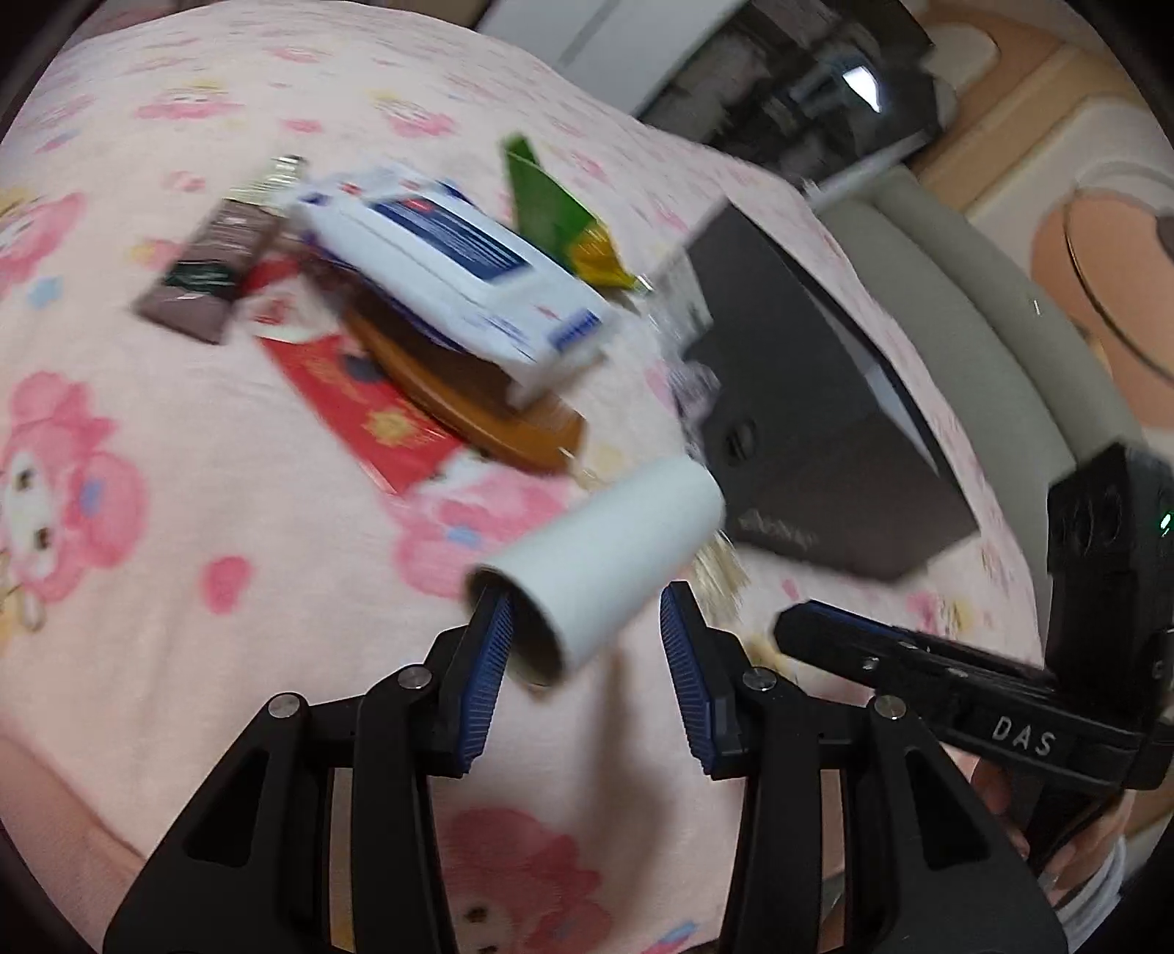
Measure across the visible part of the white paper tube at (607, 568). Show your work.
Actual size ≈ 3.7 cm
Edges: (569, 510), (637, 615)
Size in the image = √((637 − 569)² + (615 − 510)²) = 125 px
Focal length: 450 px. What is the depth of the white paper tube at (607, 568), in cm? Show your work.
Depth = focal length × actual size / size in the image = 450 × 3.7 / 125 = 13.3 cm
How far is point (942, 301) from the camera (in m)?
0.80
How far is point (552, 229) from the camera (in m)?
0.22
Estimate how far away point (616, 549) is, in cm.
12.6
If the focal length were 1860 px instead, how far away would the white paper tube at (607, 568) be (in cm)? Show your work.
Depth = focal length × actual size / size in the image = 1860 × 3.7 / 125 = 55.1 cm
